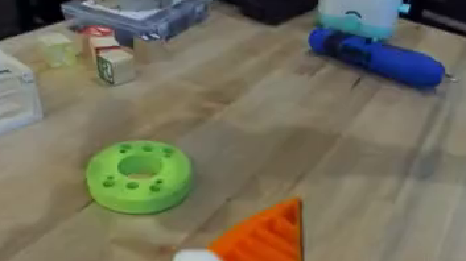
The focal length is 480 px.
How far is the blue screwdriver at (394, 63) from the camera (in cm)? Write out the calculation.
True size ≈ 20.1 cm
Edge pixels: (309, 41), (442, 76)
Size in pixels = √((442 − 309)² + (76 − 41)²) = 138 px
Depth = focal length × true size / size in pixels = 480 × 20.1 / 138 = 69.9 cm
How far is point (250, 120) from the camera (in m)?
0.549
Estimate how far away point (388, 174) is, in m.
0.505
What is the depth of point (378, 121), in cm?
59.3
